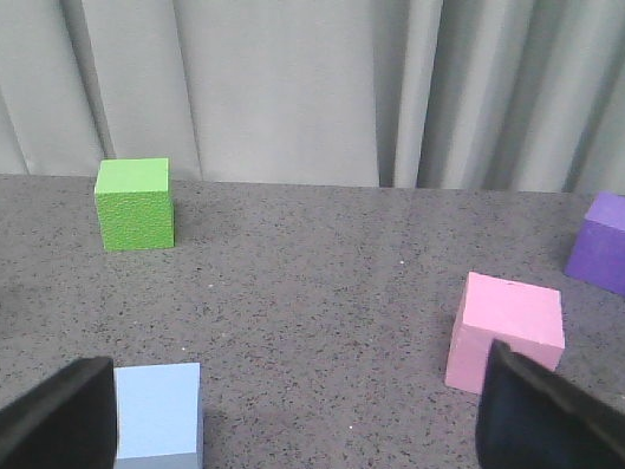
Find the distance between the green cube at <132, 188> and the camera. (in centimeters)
49.5
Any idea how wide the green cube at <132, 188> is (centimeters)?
6.3
